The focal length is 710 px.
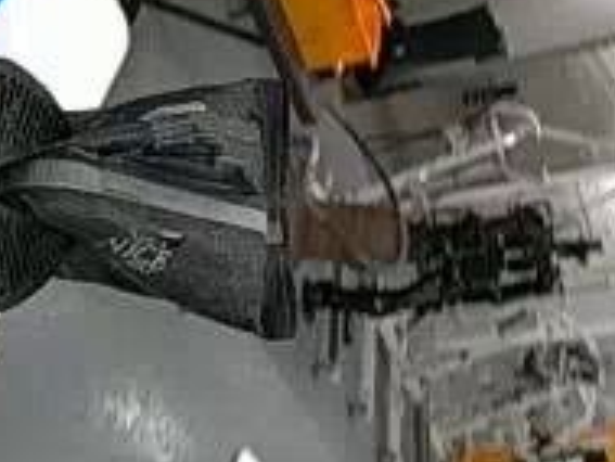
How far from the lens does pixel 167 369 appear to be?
7.499 feet

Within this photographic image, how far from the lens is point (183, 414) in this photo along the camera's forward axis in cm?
232.9

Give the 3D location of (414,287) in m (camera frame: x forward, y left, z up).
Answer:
(3.369, -0.502, -0.262)

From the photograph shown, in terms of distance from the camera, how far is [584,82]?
4.993 meters

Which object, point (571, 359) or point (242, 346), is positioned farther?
point (571, 359)

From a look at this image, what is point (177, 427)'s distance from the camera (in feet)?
7.513

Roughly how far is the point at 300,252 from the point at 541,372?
2.410 m

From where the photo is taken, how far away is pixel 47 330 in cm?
178.5

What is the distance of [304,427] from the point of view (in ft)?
10.663

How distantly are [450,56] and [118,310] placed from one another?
3662 mm

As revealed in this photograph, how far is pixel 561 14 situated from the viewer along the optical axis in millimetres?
4886

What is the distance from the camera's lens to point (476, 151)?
3585 millimetres

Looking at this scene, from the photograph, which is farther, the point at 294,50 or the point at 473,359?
the point at 473,359

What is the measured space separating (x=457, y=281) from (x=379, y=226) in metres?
1.121

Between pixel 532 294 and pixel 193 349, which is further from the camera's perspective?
pixel 532 294

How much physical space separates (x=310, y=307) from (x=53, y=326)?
182.1 centimetres

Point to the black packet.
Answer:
[161, 209]

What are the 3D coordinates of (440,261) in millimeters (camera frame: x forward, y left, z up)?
(3269, -607, -136)
